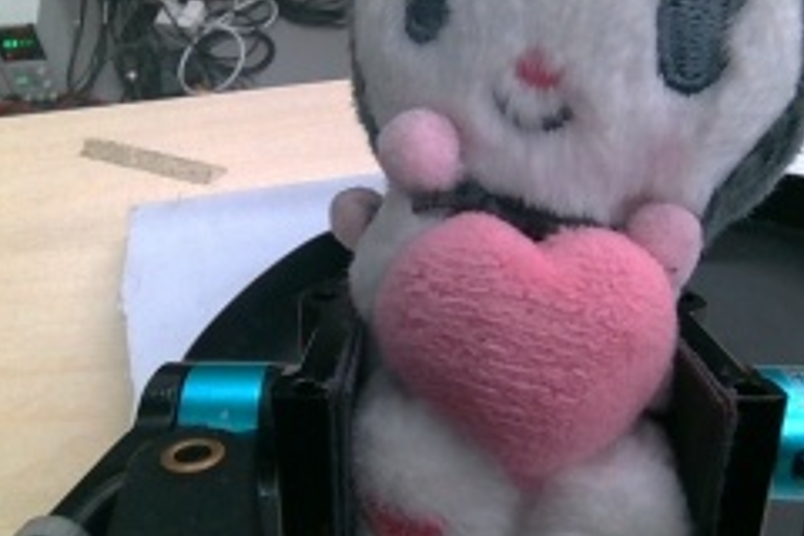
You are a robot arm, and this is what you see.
Panning which way, left or right, would be sensible if you want the pink heart centred in the shot?
Right
If this photo were printed on thin paper and viewed from the front, which side would the pink heart be on, right or left?
Right
If fog creeps into the image from the top edge, which of the pink heart or the plush toy is swallowed first?
The plush toy
